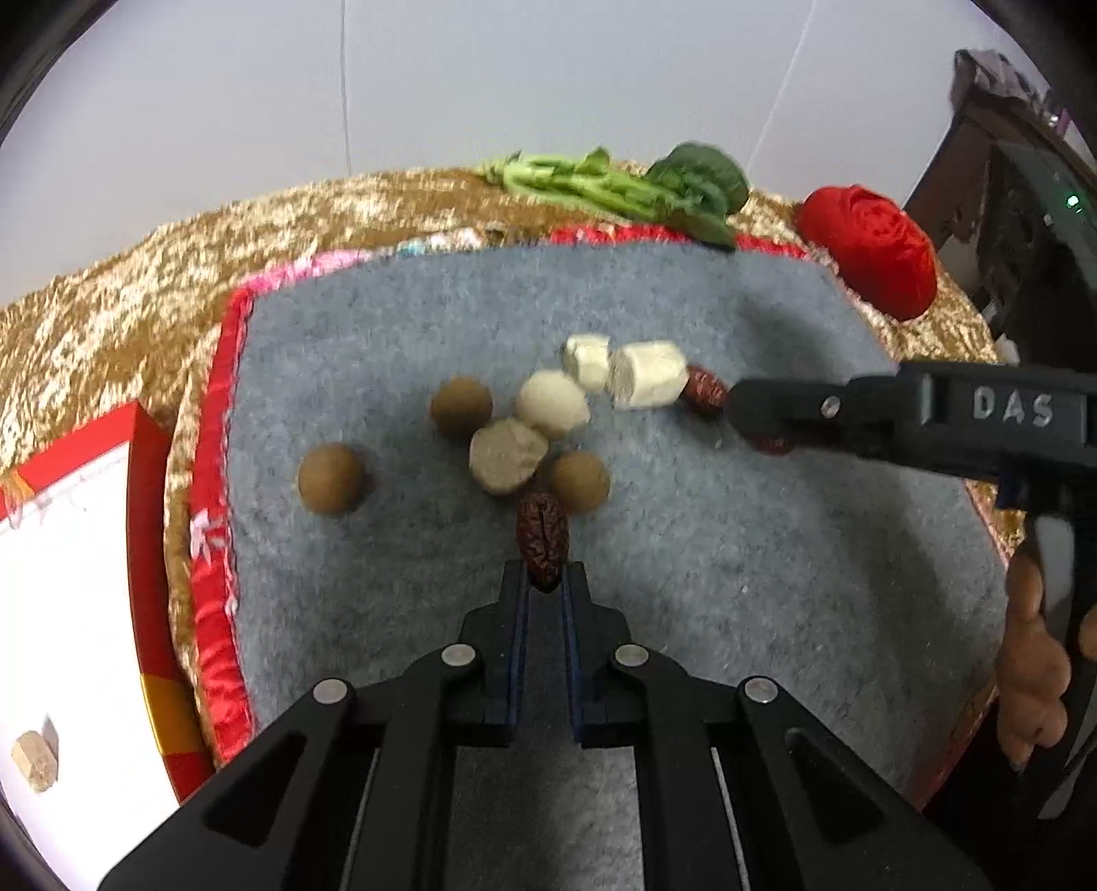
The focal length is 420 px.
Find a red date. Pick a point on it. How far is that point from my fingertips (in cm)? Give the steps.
Where the fingertips would meet: at (543, 574), depth ≈ 13.1 cm
Red date: at (541, 541), depth ≈ 12.3 cm
Forward = object depth - fingertip depth = 12.3 - 13.1 = -0.8 cm
Right of the fingertips ≈ -0.1 cm
Down from the fingertips ≈ -1.2 cm
Straight-line distance = sqrt(forward^2 + right^2 + down^2) = sqrt((-0.8)^2 + (-0.1)^2 + (-1.2)^2) = 1.4 cm
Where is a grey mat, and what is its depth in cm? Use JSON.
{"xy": [754, 548], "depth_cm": 15.5}
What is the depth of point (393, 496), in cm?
13.8
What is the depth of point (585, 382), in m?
0.167
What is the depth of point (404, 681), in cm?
7.0
